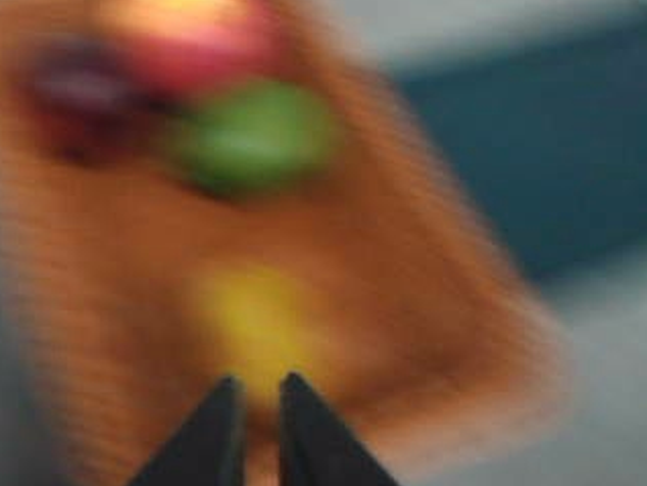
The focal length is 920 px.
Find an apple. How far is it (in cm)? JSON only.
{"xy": [194, 31], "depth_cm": 46.6}
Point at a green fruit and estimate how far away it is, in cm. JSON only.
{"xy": [262, 133], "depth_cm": 44.8}
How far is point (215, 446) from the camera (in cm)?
10.0
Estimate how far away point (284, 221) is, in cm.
47.9
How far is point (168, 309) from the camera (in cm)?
44.3
